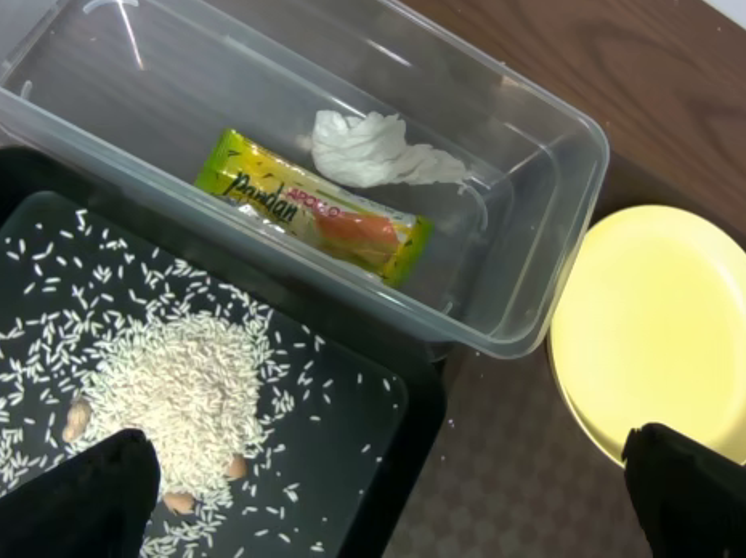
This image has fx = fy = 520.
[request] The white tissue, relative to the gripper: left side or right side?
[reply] left
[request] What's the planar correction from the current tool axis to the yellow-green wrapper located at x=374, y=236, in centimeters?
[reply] 0.8 to the left; 4.7 down
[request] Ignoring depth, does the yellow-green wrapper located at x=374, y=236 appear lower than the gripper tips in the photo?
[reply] no
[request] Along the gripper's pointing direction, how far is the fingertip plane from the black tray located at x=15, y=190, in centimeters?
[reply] 19.9
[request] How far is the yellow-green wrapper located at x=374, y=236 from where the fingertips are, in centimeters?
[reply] 22.1
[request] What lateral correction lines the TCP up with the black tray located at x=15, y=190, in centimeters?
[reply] 20.2 to the left
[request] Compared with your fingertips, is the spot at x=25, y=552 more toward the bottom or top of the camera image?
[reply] bottom
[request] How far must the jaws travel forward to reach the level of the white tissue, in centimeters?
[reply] 23.1
